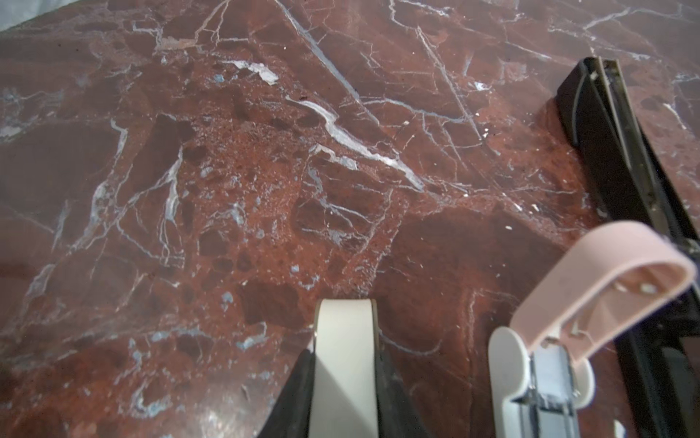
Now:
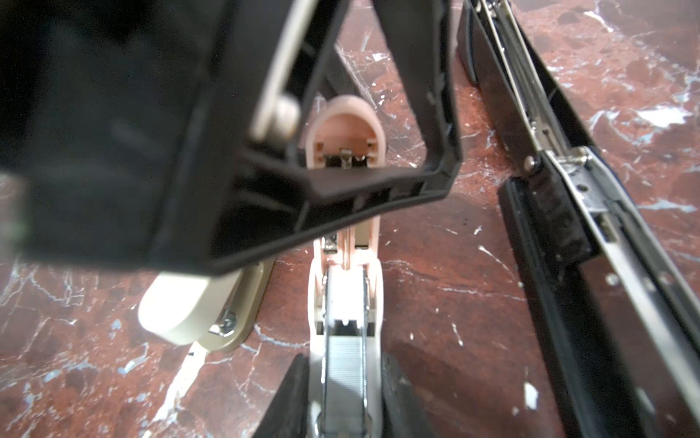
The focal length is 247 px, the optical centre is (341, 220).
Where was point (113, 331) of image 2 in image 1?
[224, 303]
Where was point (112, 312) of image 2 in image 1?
[221, 283]
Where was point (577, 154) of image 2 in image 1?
[686, 244]
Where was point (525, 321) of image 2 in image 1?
[615, 369]
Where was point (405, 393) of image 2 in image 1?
on the gripper
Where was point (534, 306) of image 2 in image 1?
[624, 359]
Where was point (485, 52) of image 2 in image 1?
[598, 122]
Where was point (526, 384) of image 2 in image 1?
[616, 422]
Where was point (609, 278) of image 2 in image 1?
out of view
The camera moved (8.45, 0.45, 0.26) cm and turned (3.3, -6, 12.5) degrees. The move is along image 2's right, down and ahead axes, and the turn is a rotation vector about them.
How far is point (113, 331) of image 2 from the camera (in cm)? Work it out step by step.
In image 1: (224, 303)
Lens distortion: small, but non-square pixels can throw off triangulation
Estimated depth ≈ 13.1 cm
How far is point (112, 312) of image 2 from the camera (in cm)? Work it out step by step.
In image 1: (221, 283)
Lens distortion: small
Without the rotation = (221, 283) rotated by (-3.3, 6, -12.5) degrees = (267, 317)
Shift in x = 267 − 112 = 155 px
Pixels from centre = 267 − 341 = -74 px
Depth = (focal length × move right − pixels from centre × move ahead) ÷ shift = (247 × 8.45 − (-74) × 0.26) ÷ 155 = (2087.15 − (-19.24)) ÷ 155 = 2106.39 ÷ 155 = 13.6 cm
